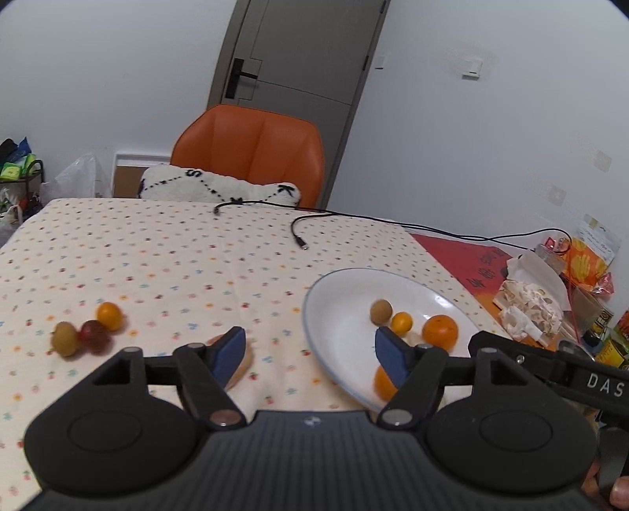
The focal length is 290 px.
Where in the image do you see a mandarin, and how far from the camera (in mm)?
[440, 332], 276 mm

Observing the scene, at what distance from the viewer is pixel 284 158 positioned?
864 millimetres

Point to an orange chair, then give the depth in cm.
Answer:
(252, 146), 86.9 cm

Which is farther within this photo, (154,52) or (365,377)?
(154,52)

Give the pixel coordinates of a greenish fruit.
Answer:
(65, 339)

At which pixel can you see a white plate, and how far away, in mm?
(334,283), 307 mm

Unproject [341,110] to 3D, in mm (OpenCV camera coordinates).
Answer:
(179, -954, 1647)

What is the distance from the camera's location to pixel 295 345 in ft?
0.86

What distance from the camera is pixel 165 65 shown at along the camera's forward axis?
45.19 inches

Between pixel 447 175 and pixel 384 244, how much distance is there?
751 millimetres

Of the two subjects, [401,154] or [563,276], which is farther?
[401,154]

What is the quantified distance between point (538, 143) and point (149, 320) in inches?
42.77

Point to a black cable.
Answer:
[300,241]

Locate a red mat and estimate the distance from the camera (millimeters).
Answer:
(464, 256), 630 millimeters

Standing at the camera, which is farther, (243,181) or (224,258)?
(243,181)

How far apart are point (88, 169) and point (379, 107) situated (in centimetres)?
159.8

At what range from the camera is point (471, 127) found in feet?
3.06

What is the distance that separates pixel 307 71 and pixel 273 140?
0.93m

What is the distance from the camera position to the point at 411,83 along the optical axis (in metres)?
1.22

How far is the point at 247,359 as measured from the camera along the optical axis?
232 millimetres

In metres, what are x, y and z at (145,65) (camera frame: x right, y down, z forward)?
(-0.893, -1.056, 1.100)

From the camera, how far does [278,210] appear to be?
542mm

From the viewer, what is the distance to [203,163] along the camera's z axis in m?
0.83
